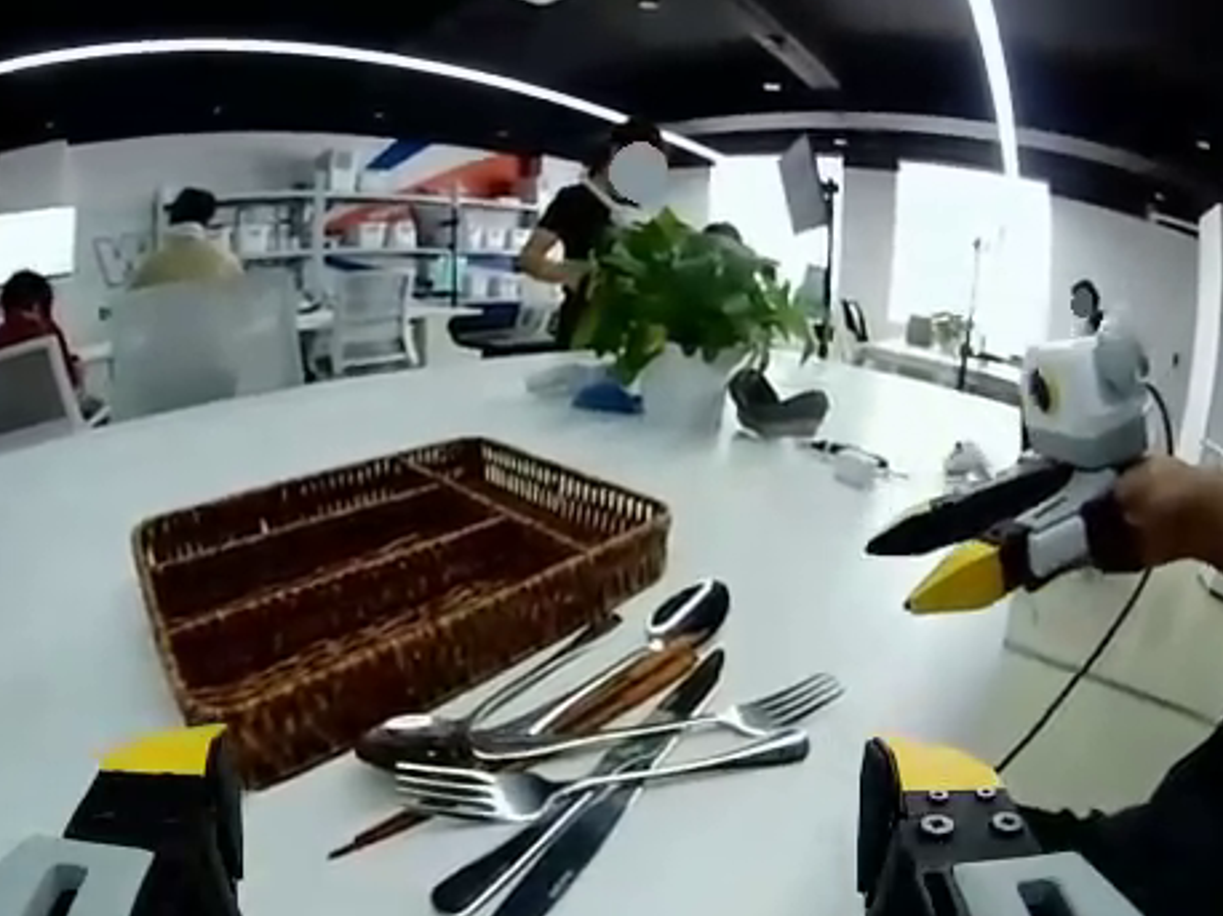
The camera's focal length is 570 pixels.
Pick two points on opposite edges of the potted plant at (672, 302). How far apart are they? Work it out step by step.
Physical size ≈ 24.7 cm
Opposite edges: (609, 242), (736, 364)
Size in pixels = sqrt((736 - 609)^2 + (364 - 242)^2) = 176 px
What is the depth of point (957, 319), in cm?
301.5
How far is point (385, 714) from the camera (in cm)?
24.6
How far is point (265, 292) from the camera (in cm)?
109.5
